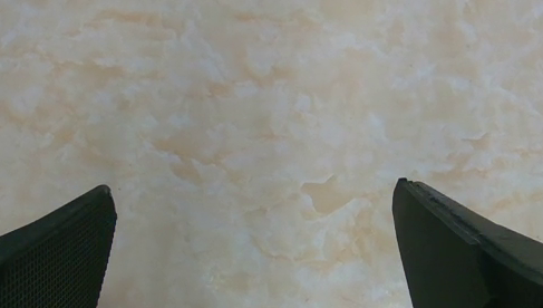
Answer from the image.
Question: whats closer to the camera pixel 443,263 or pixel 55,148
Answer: Pixel 443,263.

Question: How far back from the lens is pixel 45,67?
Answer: 37.9 centimeters.

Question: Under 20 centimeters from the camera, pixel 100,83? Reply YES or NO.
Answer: NO.

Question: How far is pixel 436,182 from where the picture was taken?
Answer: 40.9 centimeters.

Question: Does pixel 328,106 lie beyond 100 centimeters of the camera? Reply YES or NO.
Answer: NO.

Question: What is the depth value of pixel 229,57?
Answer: 40.6 centimeters.

